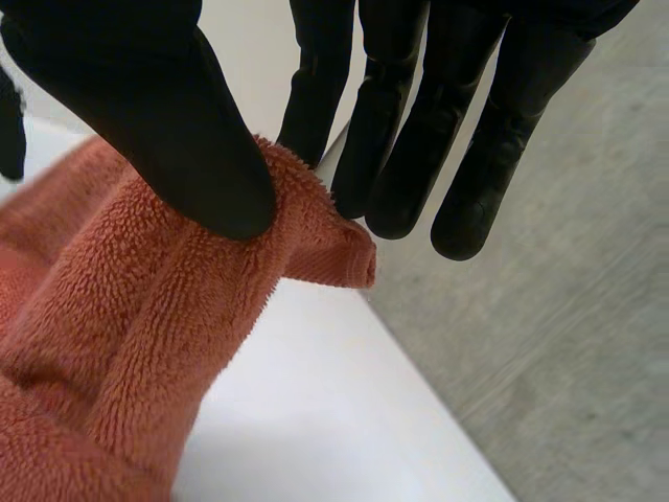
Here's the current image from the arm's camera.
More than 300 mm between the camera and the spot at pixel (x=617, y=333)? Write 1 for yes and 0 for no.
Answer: 1
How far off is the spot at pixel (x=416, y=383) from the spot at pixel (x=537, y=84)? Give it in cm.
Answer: approx 59.1 cm
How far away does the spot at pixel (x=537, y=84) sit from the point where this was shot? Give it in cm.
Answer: It's 10.6 cm away.
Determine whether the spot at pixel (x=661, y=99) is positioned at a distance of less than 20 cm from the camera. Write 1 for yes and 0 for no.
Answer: 0
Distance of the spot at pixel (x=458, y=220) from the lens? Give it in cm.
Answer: Somewhere near 12.1 cm.
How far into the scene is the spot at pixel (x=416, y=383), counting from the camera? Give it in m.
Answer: I'd estimate 0.635 m.
